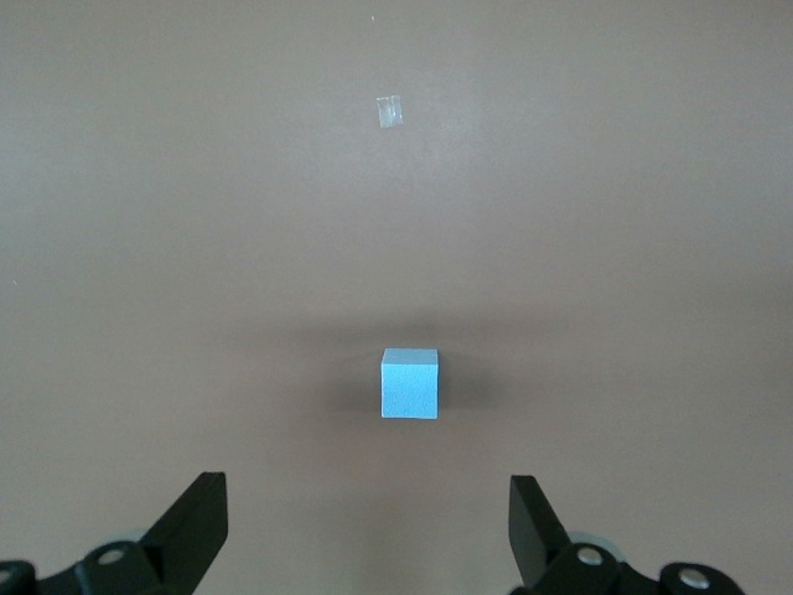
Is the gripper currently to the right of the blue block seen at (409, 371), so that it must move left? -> Nope.
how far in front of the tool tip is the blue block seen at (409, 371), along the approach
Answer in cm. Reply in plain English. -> The along-axis distance from the fingertips to the blue block seen at (409, 371) works out to 34.0 cm.
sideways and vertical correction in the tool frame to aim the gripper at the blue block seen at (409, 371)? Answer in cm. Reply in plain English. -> To line the gripper up with the blue block seen at (409, 371) in its own frame, it should move 1.9 cm right and 4.0 cm down.
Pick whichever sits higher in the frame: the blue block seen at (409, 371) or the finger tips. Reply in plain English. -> The blue block seen at (409, 371) is higher in the frame.
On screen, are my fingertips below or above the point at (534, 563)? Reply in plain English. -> The fingertips appear above the point at (534, 563) in the 2D image.
